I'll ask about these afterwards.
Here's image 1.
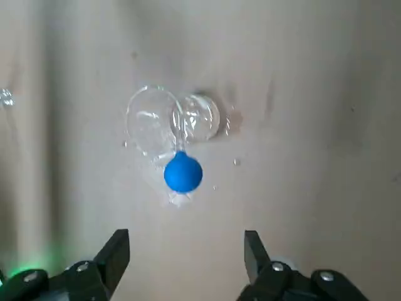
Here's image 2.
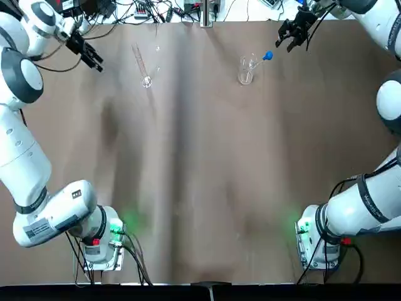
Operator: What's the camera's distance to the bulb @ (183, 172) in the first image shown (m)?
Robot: 0.205 m
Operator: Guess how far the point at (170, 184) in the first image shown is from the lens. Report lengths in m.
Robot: 0.211 m
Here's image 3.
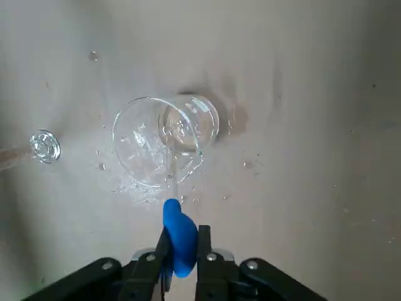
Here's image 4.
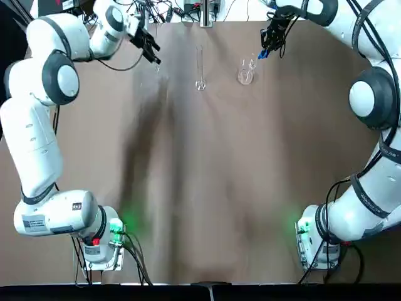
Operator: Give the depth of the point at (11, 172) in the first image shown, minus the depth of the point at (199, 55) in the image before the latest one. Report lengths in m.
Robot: 0.399 m
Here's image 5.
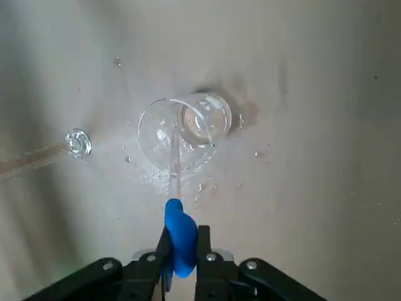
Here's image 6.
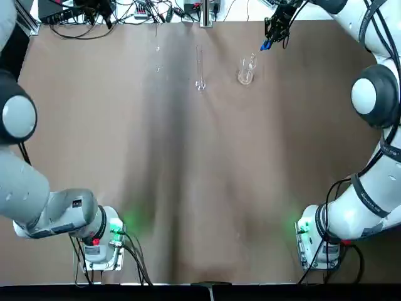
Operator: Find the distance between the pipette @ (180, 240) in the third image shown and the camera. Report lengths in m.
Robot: 0.130 m
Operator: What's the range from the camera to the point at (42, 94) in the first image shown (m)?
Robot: 0.598 m
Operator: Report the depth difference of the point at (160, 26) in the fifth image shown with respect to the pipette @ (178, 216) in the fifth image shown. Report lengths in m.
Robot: 0.224 m
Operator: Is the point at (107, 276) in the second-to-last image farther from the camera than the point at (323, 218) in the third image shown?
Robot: no
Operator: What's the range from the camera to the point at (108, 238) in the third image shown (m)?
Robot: 0.452 m
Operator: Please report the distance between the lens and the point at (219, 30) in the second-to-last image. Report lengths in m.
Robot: 0.336 m
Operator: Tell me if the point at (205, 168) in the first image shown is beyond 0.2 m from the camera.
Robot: yes
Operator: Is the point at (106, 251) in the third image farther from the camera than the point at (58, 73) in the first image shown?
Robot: no
